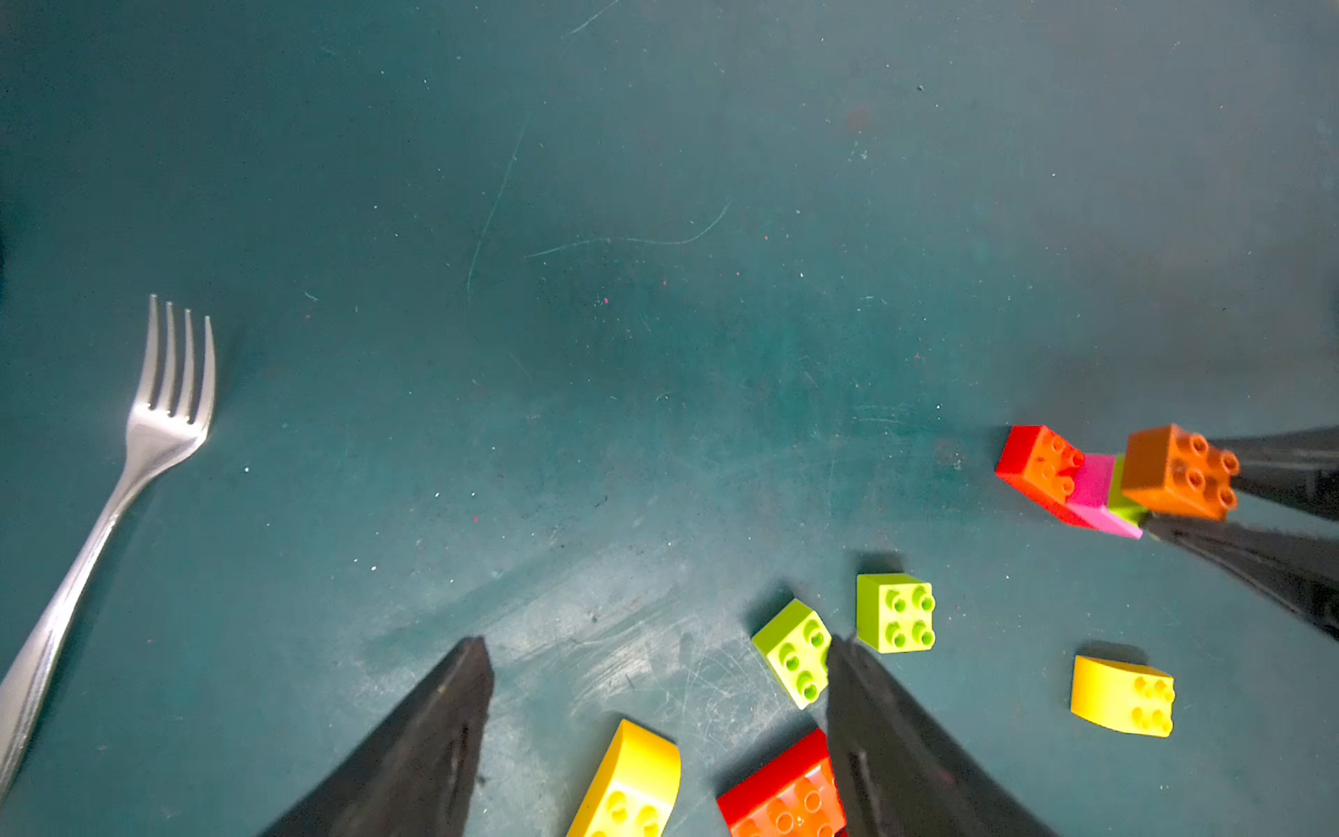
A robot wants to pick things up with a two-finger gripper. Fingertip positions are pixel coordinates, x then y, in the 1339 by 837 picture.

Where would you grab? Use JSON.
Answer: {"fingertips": [[1117, 744], [1124, 644]]}

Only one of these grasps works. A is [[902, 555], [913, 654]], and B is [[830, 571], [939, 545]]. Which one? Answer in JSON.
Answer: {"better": "A", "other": "slips"}

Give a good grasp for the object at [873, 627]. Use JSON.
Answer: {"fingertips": [[865, 527], [914, 690]]}

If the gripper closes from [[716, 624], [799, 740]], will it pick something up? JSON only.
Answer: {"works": false, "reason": "slips"}

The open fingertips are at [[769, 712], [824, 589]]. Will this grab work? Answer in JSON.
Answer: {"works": true}

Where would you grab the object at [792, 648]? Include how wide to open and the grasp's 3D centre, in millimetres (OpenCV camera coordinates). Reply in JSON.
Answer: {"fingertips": [[760, 700], [826, 596]], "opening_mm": 58, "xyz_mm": [66, 114, 236]}

